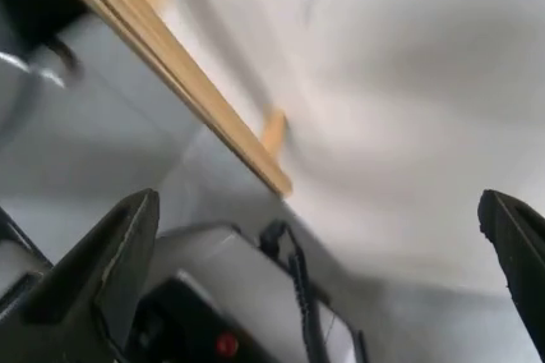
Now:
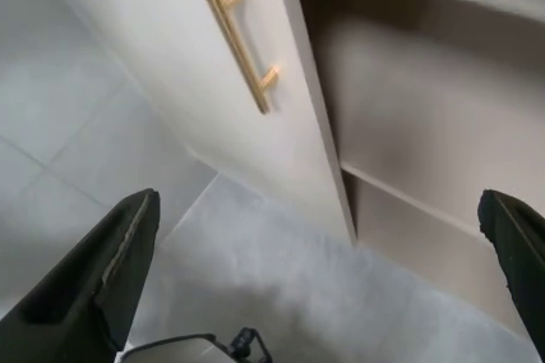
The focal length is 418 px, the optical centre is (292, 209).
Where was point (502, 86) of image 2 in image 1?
out of view
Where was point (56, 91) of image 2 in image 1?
out of view
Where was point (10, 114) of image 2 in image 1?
out of view
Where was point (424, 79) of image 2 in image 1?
out of view
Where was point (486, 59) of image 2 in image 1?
out of view
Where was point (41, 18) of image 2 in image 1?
out of view
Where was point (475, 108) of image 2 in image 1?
out of view
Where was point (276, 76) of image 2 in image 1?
out of view
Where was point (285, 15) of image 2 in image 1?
out of view
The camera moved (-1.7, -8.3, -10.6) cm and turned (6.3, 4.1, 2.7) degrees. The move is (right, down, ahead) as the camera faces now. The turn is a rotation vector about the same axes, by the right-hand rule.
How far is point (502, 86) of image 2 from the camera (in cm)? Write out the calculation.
In image 1: out of view, so can't triangulate
Depth: about 50.5 cm
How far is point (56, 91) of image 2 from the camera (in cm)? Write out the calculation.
In image 1: out of view, so can't triangulate
Depth: about 62.9 cm
